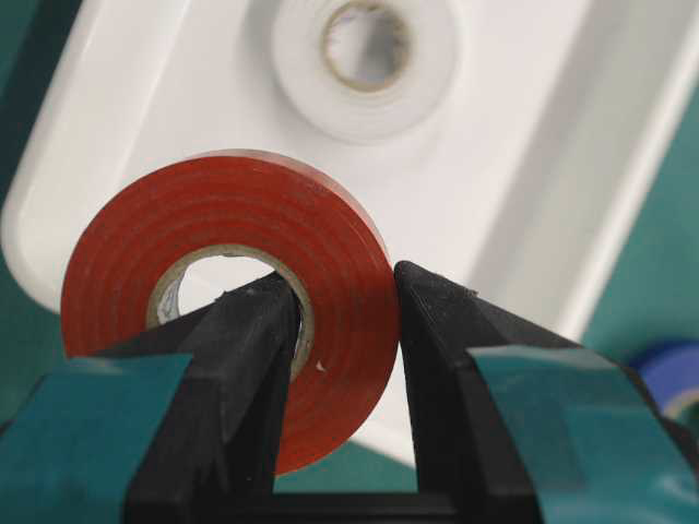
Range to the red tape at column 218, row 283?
12.4 inches.
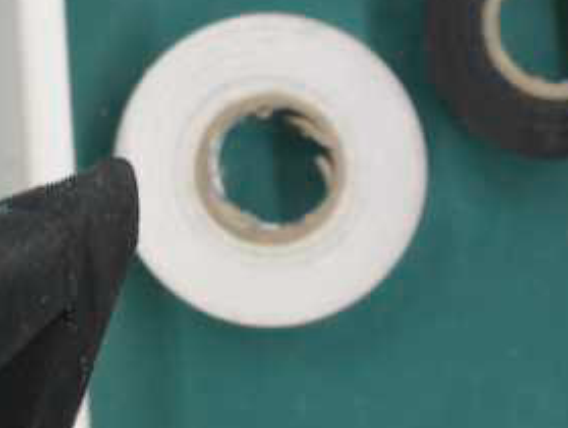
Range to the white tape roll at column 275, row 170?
13.5 inches.
